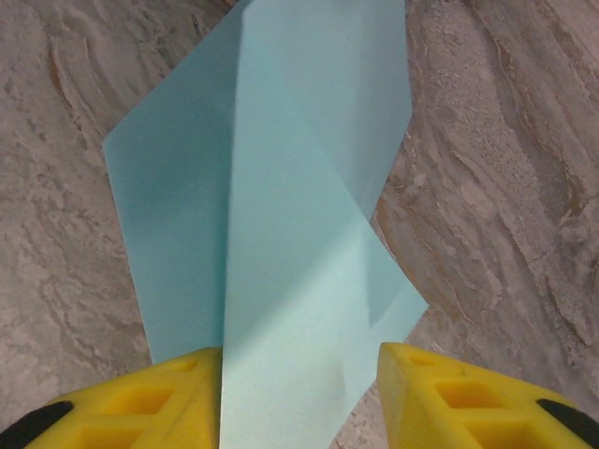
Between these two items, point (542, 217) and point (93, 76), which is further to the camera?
point (542, 217)

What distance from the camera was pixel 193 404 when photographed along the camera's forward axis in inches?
2.60

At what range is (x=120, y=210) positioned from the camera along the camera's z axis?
11.6cm

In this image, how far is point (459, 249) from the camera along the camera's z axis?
17.0 centimetres

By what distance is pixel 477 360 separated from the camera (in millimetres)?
154

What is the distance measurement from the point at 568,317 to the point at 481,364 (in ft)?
0.23

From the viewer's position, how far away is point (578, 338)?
185 millimetres

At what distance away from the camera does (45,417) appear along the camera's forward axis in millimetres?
61

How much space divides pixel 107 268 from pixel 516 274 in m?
0.18

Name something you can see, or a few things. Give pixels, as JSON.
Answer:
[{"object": "paper", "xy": [299, 187]}]

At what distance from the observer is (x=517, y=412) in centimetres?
6.0

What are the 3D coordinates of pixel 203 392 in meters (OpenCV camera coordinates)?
(-0.019, 0.033, 0.072)

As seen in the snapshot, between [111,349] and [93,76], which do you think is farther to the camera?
[93,76]

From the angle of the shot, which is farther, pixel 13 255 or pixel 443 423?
pixel 13 255

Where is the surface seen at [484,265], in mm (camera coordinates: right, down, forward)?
(88, 19, 174)

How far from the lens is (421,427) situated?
63mm

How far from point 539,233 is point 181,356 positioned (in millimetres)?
197
